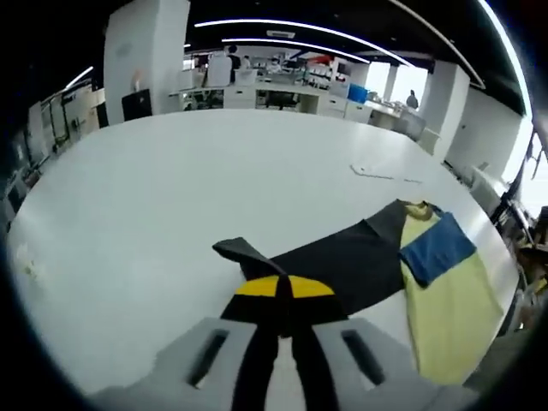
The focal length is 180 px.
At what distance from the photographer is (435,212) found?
35.4 cm

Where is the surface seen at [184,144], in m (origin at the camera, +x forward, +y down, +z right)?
(0.482, -0.178, -0.300)

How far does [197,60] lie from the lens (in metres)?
3.42

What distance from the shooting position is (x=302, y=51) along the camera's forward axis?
15.494ft

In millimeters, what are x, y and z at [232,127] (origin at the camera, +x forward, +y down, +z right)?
(615, -277, -182)

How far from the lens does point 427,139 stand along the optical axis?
287.0 centimetres

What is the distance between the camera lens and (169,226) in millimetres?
253

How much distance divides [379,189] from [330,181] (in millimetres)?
134

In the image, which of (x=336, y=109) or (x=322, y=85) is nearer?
(x=336, y=109)

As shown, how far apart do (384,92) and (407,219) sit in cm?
681.7

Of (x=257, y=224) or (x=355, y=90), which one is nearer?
(x=257, y=224)

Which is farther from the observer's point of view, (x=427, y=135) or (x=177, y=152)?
(x=427, y=135)

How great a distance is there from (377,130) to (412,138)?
1.91 metres

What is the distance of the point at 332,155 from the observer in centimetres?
51.4

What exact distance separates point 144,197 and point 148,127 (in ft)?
1.92

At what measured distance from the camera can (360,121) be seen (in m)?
2.20

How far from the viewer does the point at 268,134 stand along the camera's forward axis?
582 millimetres

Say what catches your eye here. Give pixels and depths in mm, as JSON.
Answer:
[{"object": "broad white tabletop", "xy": [171, 189], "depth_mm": 321}]
